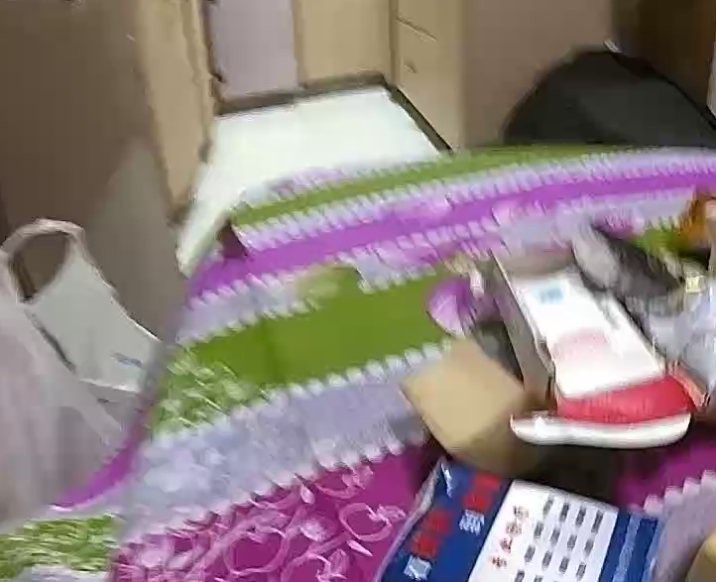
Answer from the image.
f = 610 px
Report the depth value at the surface at (178, 550). Give it in inches.
Answer: 8.0 inches
I'm trying to tell which is farther from the camera, the surface at (16, 560) or the surface at (293, 215).
Answer: the surface at (293, 215)
Is the surface at (1, 437) more remote from the camera than the surface at (359, 46)? Write 1 for yes and 0 for no.
Answer: 0
Is the surface at (447, 170) nearer to the camera than the surface at (452, 531), or the other way round?
Answer: the surface at (452, 531)
how far the surface at (452, 531) from the surface at (16, 560)
Give it in inches.
Answer: 10.5 inches
